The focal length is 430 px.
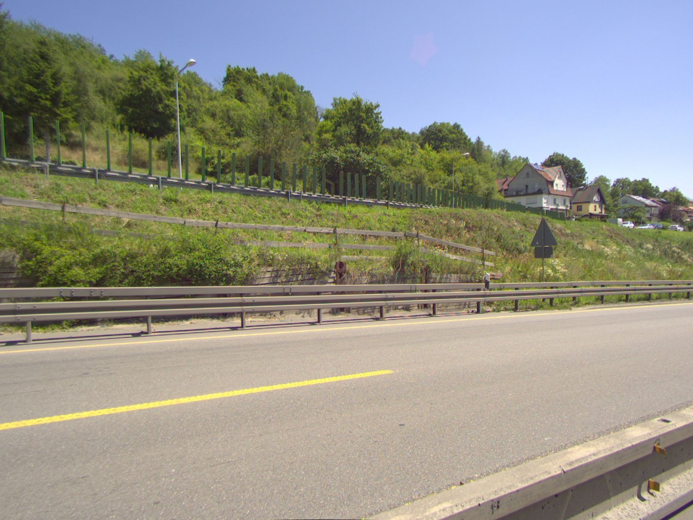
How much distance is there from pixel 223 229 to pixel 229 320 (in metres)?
2.56

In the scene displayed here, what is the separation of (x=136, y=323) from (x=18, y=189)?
17.4 ft

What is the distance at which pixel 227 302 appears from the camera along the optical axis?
29.7 feet

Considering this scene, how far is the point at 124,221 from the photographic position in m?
11.5

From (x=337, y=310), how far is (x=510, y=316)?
4.98 m

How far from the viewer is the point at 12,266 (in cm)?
840

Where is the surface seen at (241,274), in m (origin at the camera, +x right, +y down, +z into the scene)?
(-2.75, 0.37, 11.05)

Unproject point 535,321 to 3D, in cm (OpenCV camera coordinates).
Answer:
(491, 155, 1133)

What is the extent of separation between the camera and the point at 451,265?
1604 cm

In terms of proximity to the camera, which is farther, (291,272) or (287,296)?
(291,272)

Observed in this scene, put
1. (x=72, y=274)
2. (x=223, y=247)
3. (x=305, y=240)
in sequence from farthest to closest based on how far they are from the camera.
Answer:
(x=305, y=240)
(x=223, y=247)
(x=72, y=274)

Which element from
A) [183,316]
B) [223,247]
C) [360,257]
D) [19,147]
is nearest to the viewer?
[183,316]

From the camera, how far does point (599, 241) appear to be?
36.9m

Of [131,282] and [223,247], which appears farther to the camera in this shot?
[223,247]

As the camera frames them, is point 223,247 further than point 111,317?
Yes

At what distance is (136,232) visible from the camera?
10.0m

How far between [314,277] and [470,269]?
23.1 ft

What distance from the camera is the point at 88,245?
9463 mm

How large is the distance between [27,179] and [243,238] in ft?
20.4

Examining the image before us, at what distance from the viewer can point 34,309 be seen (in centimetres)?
712

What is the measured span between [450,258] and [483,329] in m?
8.41

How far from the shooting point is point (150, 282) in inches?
392

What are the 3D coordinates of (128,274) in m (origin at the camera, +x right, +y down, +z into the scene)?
(-5.00, 0.32, 9.56)
